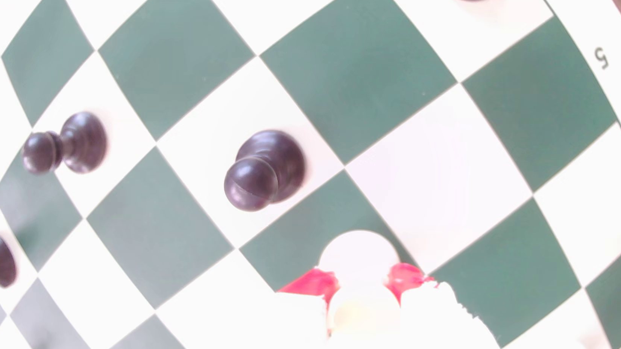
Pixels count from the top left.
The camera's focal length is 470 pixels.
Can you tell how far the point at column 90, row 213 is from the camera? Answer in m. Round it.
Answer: 0.13 metres
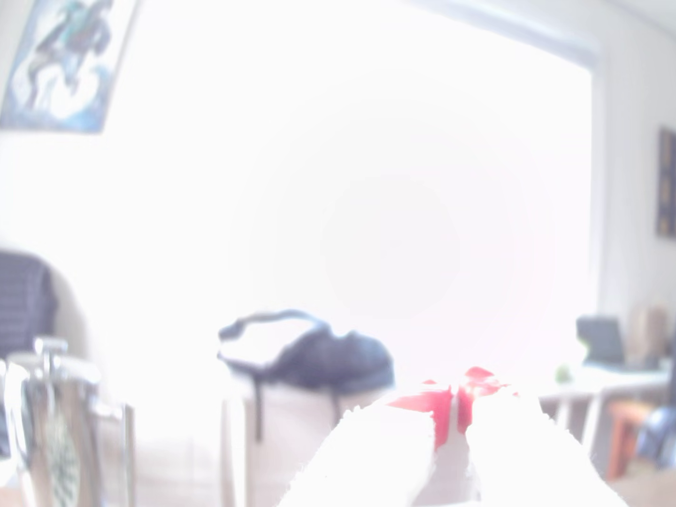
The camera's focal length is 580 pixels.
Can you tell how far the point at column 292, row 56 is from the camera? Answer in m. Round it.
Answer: 1.78 metres
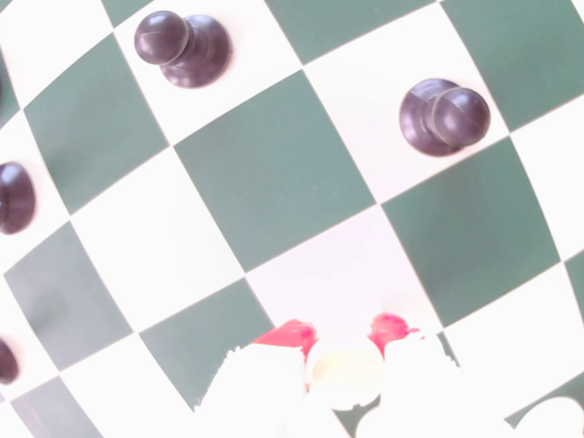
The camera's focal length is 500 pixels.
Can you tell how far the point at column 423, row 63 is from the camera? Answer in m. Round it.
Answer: 0.11 metres
